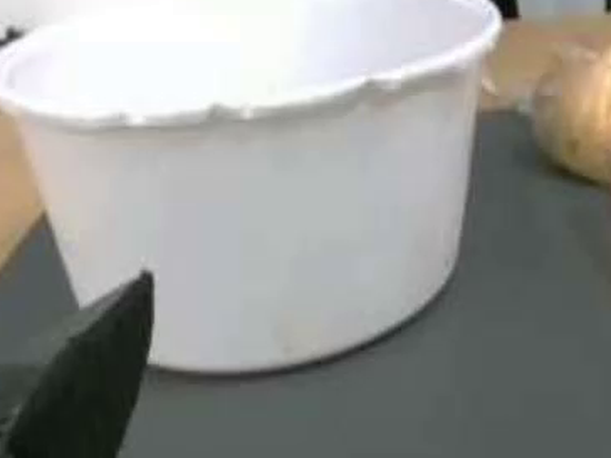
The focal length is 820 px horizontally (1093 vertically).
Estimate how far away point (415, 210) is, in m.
0.34
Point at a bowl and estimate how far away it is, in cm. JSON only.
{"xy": [269, 158], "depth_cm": 30.2}
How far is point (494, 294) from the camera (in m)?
0.39
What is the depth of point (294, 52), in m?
0.48
